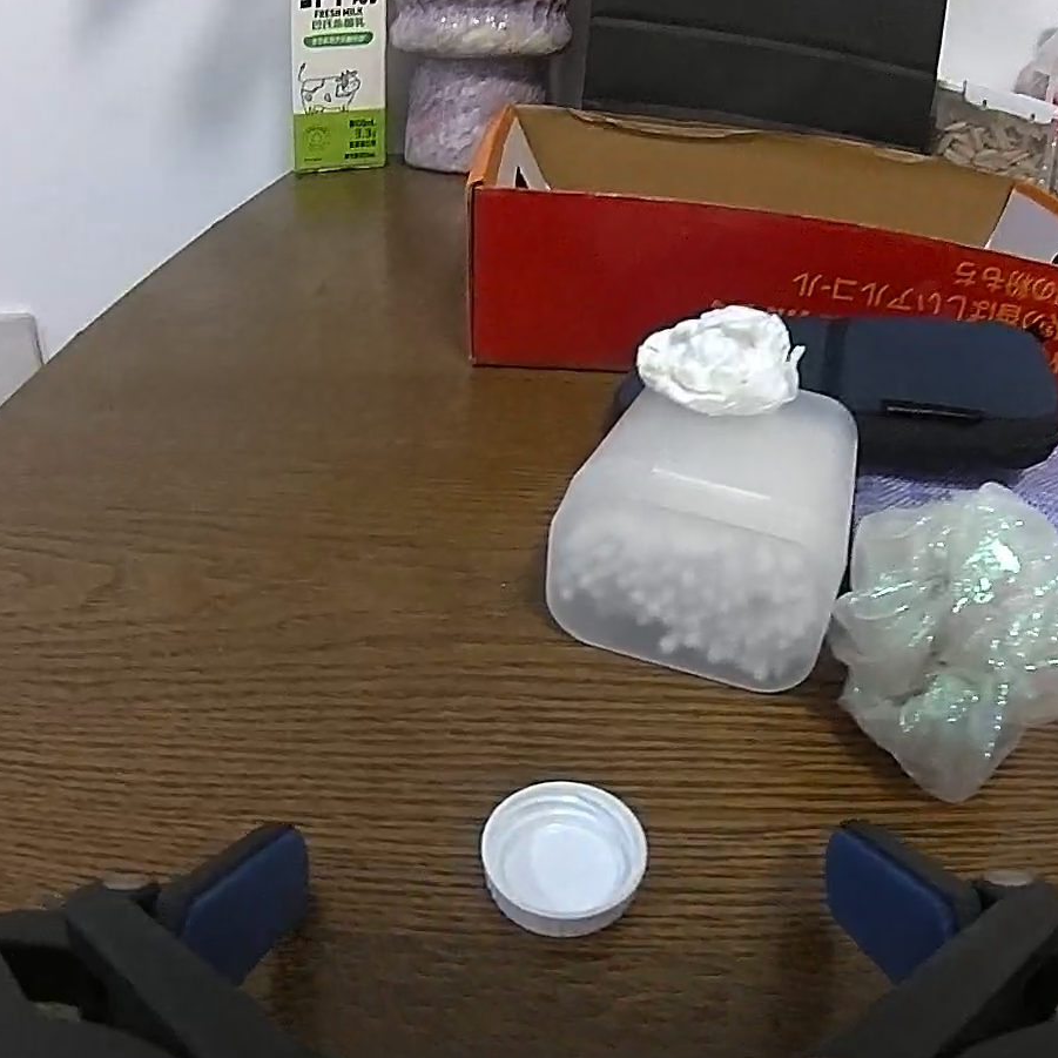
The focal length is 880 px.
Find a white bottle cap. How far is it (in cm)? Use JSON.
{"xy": [565, 854], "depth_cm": 15.9}
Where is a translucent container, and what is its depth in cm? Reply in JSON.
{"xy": [702, 536], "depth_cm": 18.5}
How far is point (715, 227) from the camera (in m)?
0.286
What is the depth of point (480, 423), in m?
0.297
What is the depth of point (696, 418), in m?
0.211
